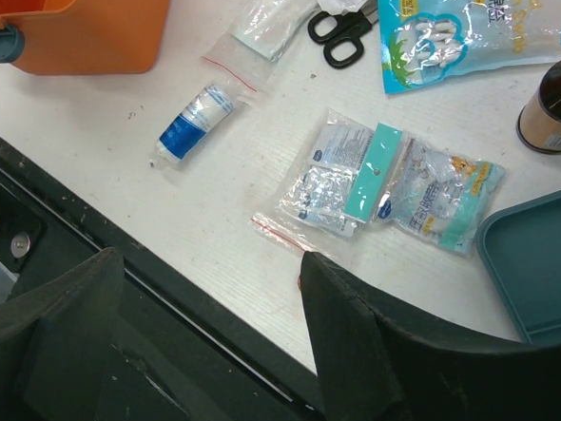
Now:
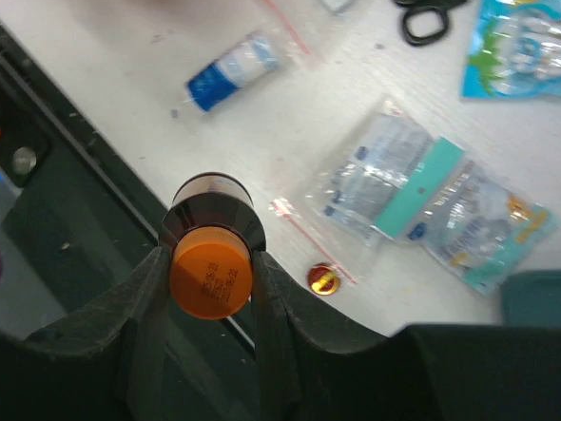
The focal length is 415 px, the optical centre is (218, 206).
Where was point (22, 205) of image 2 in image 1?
[18, 288]
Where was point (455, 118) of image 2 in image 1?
[388, 113]
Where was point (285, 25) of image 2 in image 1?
[234, 78]
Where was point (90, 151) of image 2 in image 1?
[81, 223]
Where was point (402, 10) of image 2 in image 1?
[323, 46]
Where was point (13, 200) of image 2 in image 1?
[10, 288]
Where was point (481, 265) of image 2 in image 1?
[451, 225]
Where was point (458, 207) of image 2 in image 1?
[413, 177]
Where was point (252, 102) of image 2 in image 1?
[219, 143]
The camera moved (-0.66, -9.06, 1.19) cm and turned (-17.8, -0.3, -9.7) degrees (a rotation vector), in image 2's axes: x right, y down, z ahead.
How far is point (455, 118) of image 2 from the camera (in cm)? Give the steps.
Same point in image 1: (388, 113)
Lens distortion: small
Corrected for the turn = (388, 113) rotated by (17.8, 0.3, 9.7) degrees = (437, -1)
Parallax in y = -1 - 118 = -119 px
Pixels from centre = -1 - 206 = -207 px
Depth = (focal length * move down - pixels from centre * move ahead) / parallax = (415 * (-9.06) - (-207) * 1.19) / (-119) = (-3759.9 - (-246.33)) / (-119) = -3513.57 / (-119) = 29.5 cm
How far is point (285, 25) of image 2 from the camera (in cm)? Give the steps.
Same point in image 1: (234, 78)
Lens distortion: small
Corrected for the turn = (234, 78) rotated by (17.8, 0.3, 9.7) degrees = (276, -77)
Parallax in y = -77 - 25 = -102 px
Pixels from centre = -77 - 206 = -283 px
Depth = (focal length * move down - pixels from centre * move ahead) / parallax = (415 * (-9.06) - (-283) * 1.19) / (-102) = (-3759.9 - (-336.77)) / (-102) = -3423.13 / (-102) = 33.6 cm
